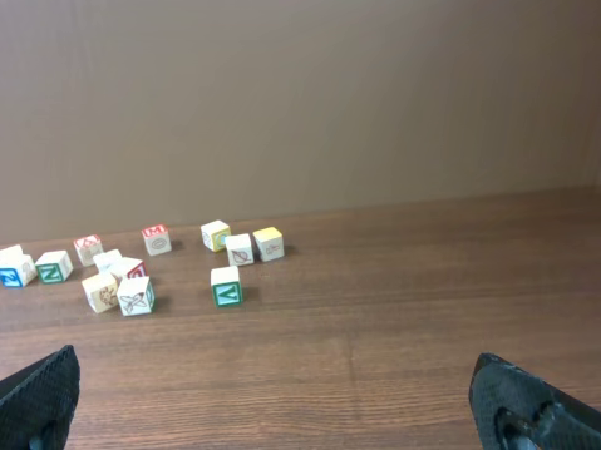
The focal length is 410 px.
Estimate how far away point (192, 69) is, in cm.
54.9
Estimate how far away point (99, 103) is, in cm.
56.4
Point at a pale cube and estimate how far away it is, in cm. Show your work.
Position in the image: (134, 292)
Endpoints: (118, 298), (153, 294)
Span in pixels = √((153 − 118)² + (298 − 294)²) = 35 px
Actual span ≈ 3.6 cm
Distance from the camera = focal length × actual span / span in pixels = 410 × 3.6 / 35 = 42.2 cm
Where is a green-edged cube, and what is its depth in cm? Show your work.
Position in the image: (226, 287)
Endpoints: (223, 268), (229, 304)
Span in pixels = √((229 − 223)² + (304 − 268)²) = 36 px
Actual span ≈ 3.9 cm
Distance from the camera = focal length × actual span / span in pixels = 410 × 3.9 / 36 = 44.4 cm
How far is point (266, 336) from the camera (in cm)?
39.1
